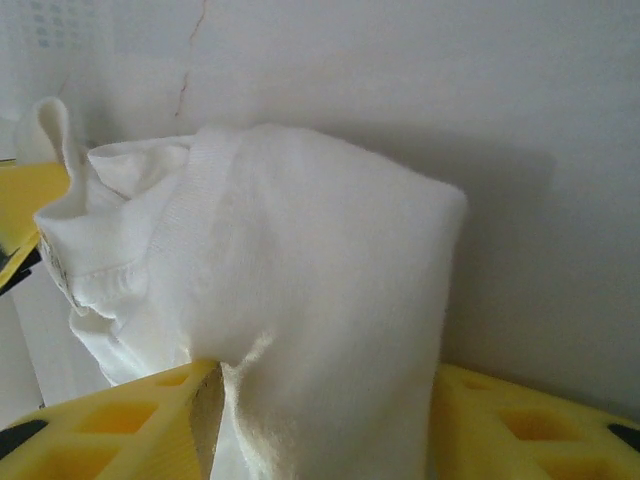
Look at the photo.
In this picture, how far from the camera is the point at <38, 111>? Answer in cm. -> It's roughly 17.9 centimeters from the lens.
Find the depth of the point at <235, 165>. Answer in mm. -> Looks like 98 millimeters.
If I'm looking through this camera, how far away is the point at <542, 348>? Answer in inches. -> Roughly 2.9 inches from the viewpoint.
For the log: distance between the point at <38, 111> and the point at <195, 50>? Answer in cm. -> ~10.4 centimeters
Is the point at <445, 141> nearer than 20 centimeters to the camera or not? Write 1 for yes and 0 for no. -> 1
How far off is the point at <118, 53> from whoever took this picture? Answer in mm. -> Looks like 162 millimeters.
